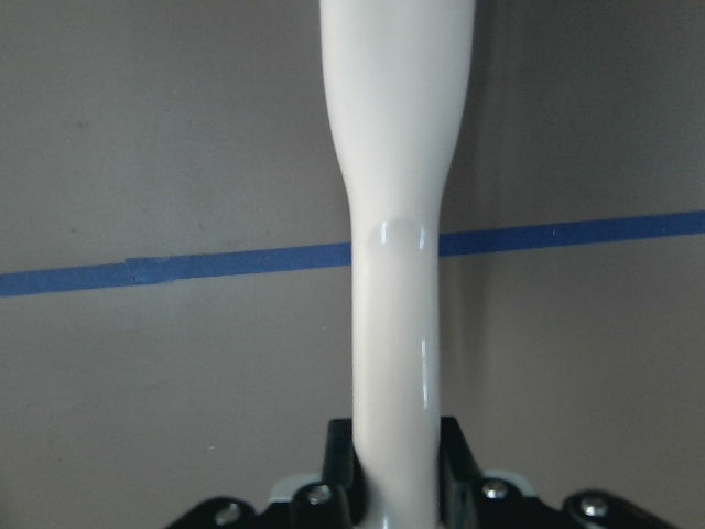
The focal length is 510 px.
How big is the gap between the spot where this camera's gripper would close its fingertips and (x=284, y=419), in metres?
0.080

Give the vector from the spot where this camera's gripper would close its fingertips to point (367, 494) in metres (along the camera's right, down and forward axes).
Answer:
(-0.009, 0.001, -0.027)

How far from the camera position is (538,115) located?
7.44 inches

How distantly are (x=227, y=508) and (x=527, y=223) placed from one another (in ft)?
0.496

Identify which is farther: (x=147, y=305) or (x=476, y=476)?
(x=147, y=305)

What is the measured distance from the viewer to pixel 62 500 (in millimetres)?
234

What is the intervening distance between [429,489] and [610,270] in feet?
0.421

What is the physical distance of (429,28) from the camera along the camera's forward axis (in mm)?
132

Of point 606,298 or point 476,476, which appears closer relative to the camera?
point 476,476

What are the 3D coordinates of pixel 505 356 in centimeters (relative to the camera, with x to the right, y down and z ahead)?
(6.4, 4.2, 22.3)

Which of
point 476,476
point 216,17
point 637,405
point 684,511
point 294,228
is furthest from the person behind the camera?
point 684,511

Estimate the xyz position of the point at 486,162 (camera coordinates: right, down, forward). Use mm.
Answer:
(48, -37, 194)

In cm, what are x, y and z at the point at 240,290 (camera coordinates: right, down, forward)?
(-4.8, 1.2, 20.5)

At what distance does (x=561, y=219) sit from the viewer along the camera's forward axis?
0.667ft

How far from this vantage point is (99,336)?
0.683ft

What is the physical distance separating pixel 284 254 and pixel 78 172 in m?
0.080

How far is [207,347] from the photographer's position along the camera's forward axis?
21.3cm

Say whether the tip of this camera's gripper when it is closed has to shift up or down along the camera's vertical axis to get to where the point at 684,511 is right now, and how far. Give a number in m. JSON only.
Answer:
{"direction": "down", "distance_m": 0.069}

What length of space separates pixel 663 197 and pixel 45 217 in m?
0.240

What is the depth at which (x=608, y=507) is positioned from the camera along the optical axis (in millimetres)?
103

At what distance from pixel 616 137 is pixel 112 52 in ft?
0.605

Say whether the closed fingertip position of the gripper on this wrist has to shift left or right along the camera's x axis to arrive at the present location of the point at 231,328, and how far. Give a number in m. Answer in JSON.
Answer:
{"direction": "left", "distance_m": 0.063}

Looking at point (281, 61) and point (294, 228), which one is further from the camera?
point (294, 228)

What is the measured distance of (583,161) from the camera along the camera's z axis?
7.71 inches

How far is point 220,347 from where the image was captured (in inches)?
8.38

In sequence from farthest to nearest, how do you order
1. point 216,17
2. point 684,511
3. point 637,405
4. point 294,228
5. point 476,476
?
1. point 684,511
2. point 637,405
3. point 294,228
4. point 216,17
5. point 476,476

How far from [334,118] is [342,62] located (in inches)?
0.61
